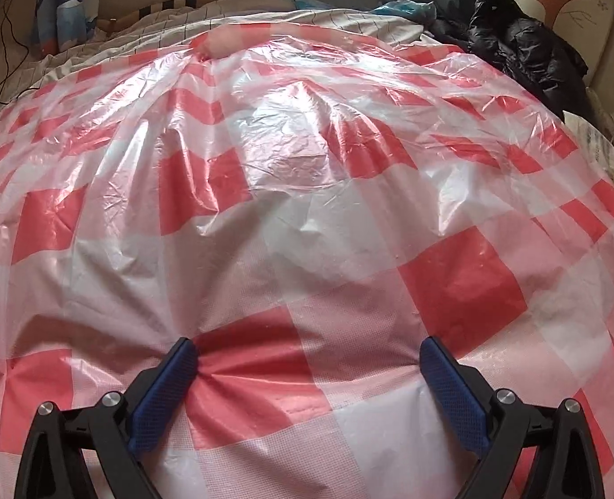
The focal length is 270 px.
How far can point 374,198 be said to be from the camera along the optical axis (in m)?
0.140

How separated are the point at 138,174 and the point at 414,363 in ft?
0.572

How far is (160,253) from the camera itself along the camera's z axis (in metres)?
0.116

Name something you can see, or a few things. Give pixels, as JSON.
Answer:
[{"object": "black puffy jacket", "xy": [525, 51]}]

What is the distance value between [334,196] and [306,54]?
0.353 metres

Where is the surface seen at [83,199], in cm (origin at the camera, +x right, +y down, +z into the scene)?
(-13.4, -3.3, 12.2)

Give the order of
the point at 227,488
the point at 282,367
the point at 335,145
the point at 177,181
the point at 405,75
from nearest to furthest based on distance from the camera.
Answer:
the point at 227,488 < the point at 282,367 < the point at 177,181 < the point at 335,145 < the point at 405,75

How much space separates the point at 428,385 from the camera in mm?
88

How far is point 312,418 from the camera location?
3.19 inches

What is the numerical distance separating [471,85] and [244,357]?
0.531m

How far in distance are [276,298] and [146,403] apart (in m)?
0.065

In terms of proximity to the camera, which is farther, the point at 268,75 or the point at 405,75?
the point at 405,75

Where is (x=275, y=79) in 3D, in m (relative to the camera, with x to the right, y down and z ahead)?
(-0.034, -0.183, 0.252)

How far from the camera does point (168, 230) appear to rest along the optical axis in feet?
0.400

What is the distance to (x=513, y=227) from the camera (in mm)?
136

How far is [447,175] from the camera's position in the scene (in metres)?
0.167

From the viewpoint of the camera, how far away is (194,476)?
2.52 inches

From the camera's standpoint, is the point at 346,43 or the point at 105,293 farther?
the point at 346,43
